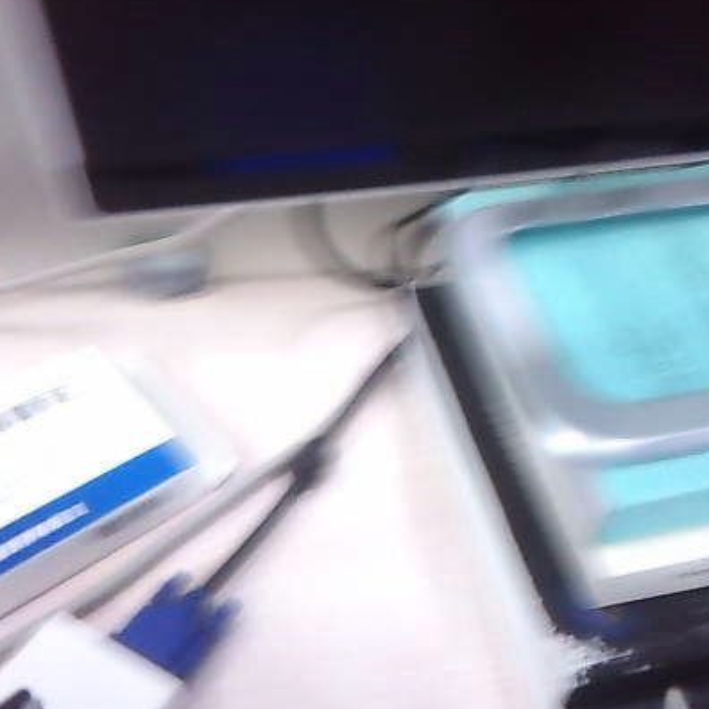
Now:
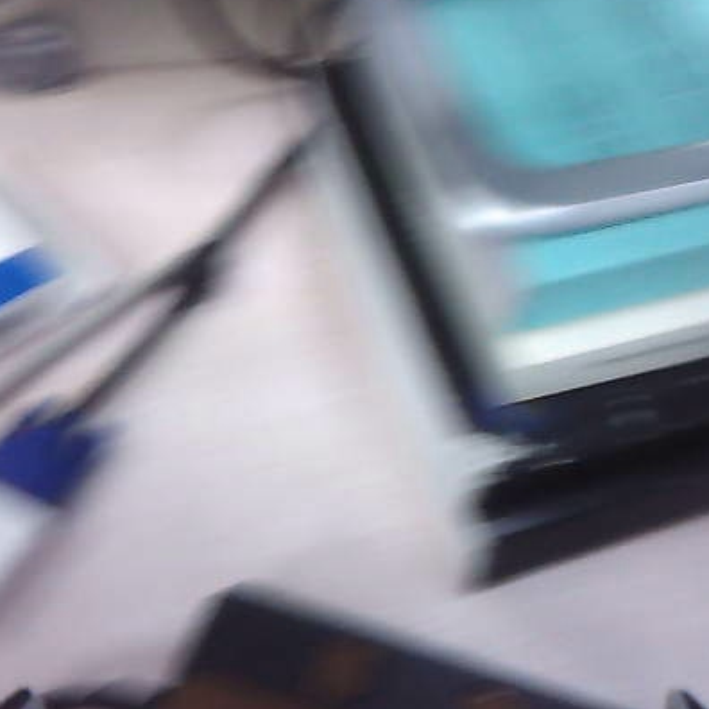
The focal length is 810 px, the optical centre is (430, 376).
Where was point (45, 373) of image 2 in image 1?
[175, 551]
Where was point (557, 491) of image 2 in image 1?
[634, 691]
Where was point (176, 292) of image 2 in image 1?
[287, 480]
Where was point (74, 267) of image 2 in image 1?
[202, 456]
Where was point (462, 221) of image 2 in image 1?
[547, 446]
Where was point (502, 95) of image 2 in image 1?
[582, 334]
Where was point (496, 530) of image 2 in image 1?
out of view
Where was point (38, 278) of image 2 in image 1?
[175, 467]
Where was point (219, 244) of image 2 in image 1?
[326, 437]
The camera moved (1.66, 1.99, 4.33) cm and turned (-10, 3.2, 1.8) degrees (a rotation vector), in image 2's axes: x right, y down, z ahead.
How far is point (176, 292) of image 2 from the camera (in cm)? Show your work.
Same point in image 1: (287, 480)
Lens distortion: small
Without the rotation = (287, 480) rotated by (10, -3.2, -1.8) degrees = (242, 344)
Disparity in x = 242 − 176 = 66 px
Pixels from centre = 242 − 430 = -188 px
Depth = (focal length × move right − pixels from centre × move ahead) / disparity = (810 × 1.66 − (-188) × 4.33) / 66 = (1344.6 − (-814.04)) / 66 = 2158.64 / 66 = 32.7 cm
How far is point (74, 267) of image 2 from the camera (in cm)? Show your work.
Same point in image 1: (202, 456)
Lens distortion: small
Without the rotation = (202, 456) rotated by (10, -3.2, -1.8) degrees = (153, 322)
Disparity in x = 153 − 74 = 79 px
Pixels from centre = 153 − 430 = -277 px
Depth = (focal length × move right − pixels from centre × move ahead) / disparity = (810 × 1.66 − (-277) × 4.33) / 79 = (1344.6 − (-1199.41)) / 79 = 2544.01 / 79 = 32.2 cm
